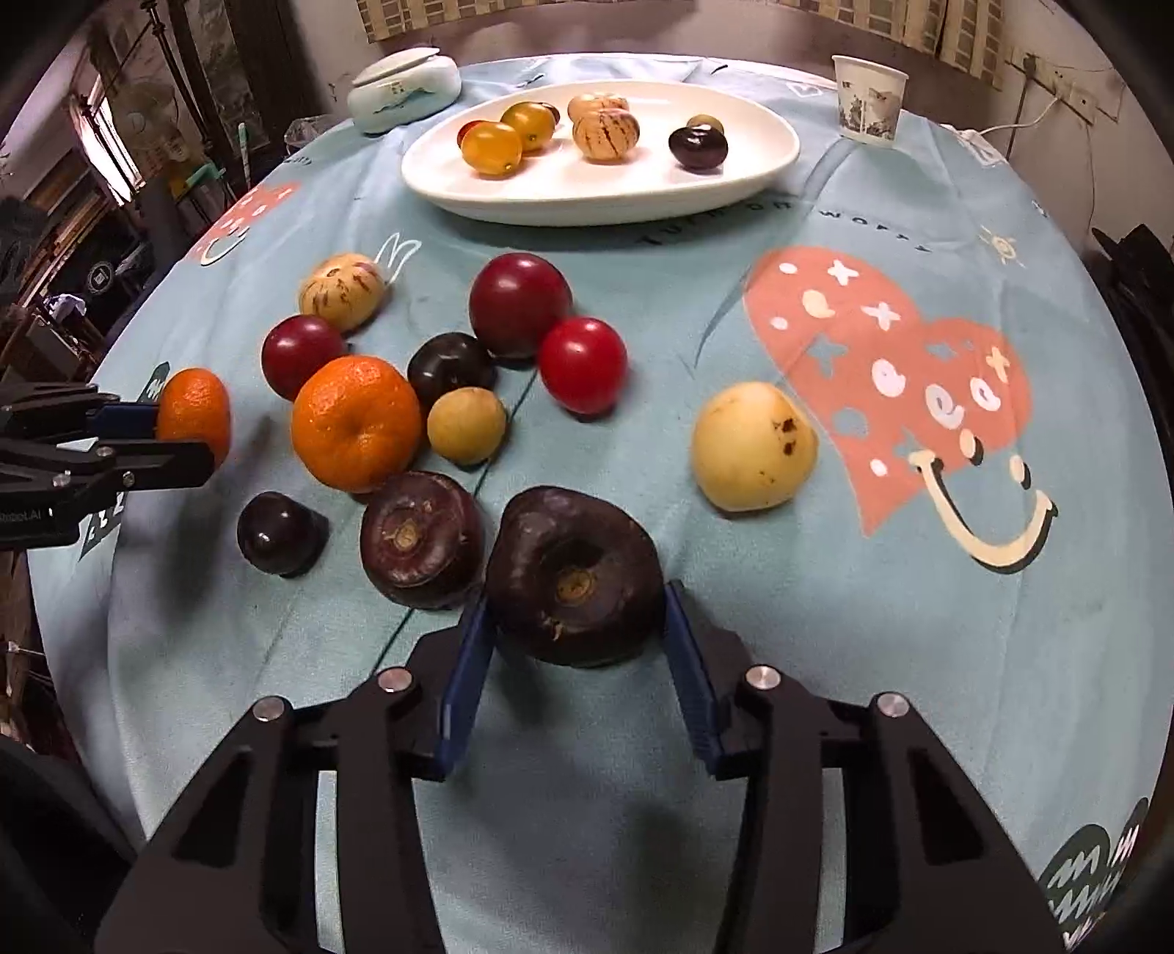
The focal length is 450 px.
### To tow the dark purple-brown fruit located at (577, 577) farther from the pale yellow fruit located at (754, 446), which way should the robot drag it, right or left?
Left

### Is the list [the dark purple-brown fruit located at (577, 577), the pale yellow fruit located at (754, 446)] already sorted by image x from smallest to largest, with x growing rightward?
Yes

